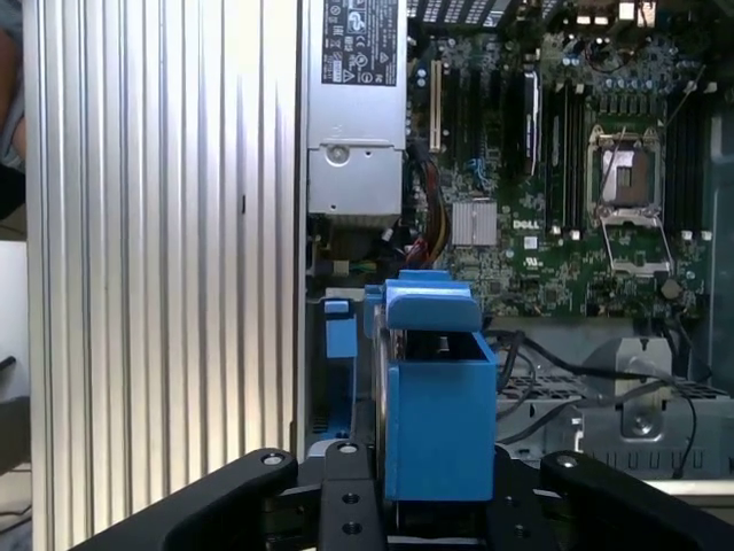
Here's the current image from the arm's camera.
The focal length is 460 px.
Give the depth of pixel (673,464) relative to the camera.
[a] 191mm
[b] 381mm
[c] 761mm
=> b
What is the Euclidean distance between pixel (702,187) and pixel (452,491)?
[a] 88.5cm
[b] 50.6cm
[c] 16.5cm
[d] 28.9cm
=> b
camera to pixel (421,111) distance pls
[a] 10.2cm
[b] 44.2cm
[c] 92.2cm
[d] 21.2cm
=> b
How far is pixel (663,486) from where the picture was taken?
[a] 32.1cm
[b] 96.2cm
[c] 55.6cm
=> a
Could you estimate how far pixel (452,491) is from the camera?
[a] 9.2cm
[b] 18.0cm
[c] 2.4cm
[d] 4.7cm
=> a
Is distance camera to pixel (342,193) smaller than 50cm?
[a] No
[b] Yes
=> b
